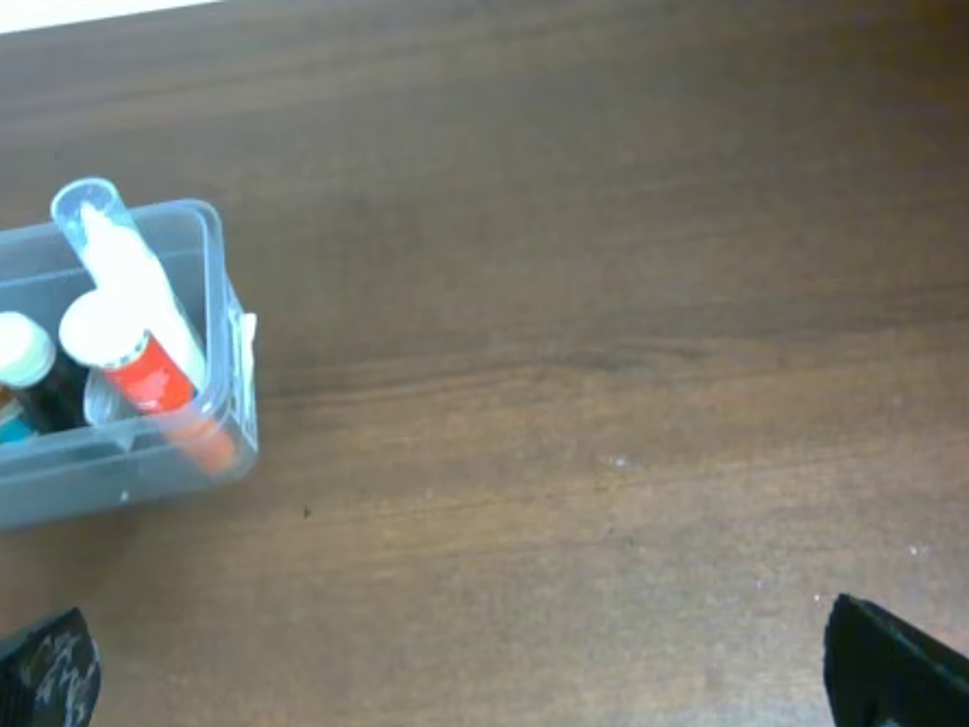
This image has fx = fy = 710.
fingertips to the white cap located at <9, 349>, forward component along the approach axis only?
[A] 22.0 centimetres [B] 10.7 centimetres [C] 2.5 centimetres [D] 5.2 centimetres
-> A
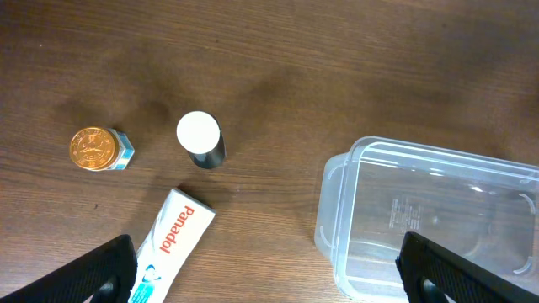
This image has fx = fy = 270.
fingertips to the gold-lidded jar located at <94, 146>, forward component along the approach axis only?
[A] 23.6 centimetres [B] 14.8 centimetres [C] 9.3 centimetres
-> B
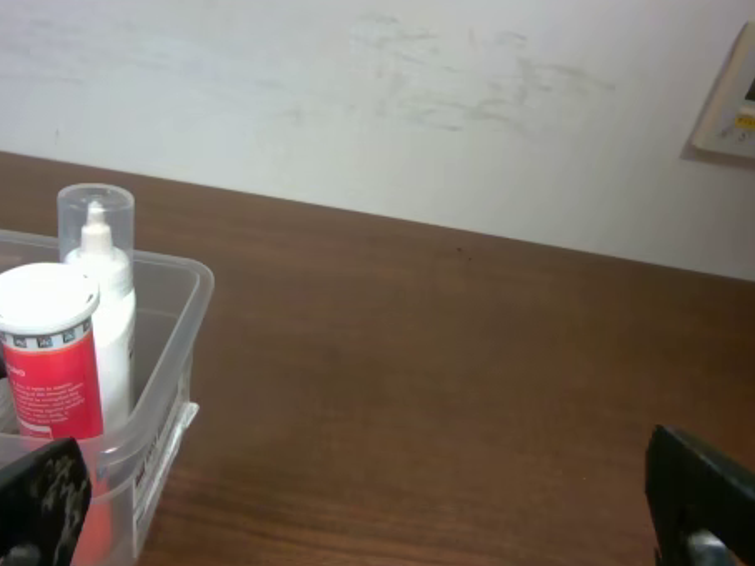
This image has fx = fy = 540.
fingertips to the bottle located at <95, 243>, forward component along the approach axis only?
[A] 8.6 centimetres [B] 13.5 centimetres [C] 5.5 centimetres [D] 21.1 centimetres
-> B
